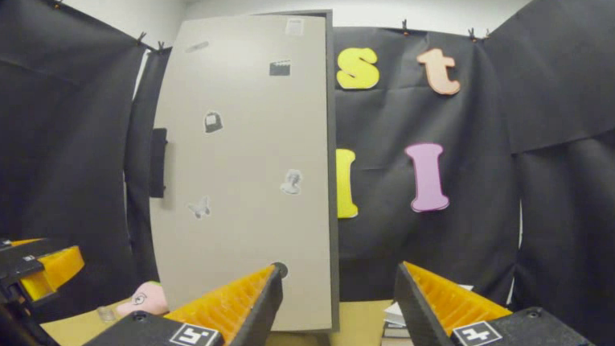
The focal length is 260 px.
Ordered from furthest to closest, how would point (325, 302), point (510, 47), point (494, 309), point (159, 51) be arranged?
point (159, 51)
point (510, 47)
point (325, 302)
point (494, 309)

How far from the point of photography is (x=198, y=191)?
1.577 feet

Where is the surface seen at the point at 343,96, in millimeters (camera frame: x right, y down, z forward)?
(154, -378, 1078)

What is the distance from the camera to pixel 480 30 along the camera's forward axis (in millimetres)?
963

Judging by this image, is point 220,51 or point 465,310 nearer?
point 465,310

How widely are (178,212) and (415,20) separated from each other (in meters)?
1.441

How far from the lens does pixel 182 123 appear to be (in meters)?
0.491

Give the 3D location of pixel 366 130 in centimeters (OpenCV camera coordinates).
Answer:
(24.4, -20.1, 104.8)

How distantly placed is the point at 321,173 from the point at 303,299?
300 mm

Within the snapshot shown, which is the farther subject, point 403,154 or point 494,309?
point 403,154

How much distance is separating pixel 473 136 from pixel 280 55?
85.4 cm

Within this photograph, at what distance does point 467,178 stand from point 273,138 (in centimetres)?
81.4

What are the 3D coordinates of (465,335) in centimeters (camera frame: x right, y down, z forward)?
(5.3, 6.5, 6.0)

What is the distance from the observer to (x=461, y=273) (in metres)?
0.876

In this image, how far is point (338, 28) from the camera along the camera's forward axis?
1137 mm

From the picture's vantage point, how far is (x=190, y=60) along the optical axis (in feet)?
1.653

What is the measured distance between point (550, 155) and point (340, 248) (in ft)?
3.015

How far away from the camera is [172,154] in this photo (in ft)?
1.585

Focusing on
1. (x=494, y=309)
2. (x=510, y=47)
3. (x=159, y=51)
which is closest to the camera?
(x=494, y=309)

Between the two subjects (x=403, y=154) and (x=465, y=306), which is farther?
(x=403, y=154)

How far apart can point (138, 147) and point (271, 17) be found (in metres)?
0.955

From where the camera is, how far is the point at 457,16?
1011 mm

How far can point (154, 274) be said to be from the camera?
101.5 cm
